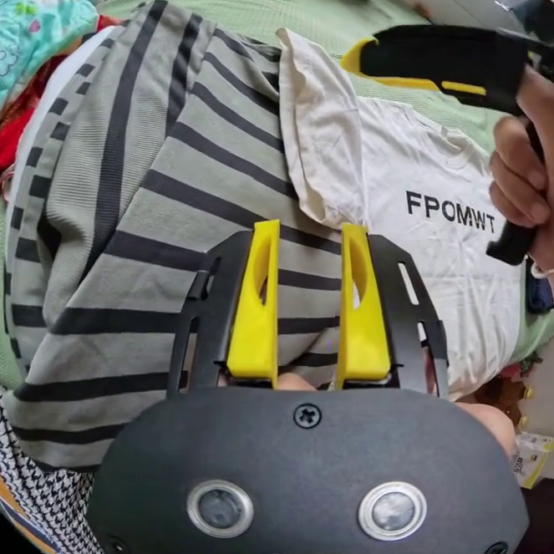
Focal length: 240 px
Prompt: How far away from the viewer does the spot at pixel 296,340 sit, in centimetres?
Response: approx. 21.8 centimetres

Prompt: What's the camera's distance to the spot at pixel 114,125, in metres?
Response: approx. 0.117 metres

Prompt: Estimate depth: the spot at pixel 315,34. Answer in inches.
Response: approx. 16.1 inches

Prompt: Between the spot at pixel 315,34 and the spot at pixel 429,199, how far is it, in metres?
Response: approx. 0.544 metres

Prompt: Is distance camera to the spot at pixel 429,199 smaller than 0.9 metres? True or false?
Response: true

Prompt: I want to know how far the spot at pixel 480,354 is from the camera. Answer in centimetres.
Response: approx. 43.5 centimetres

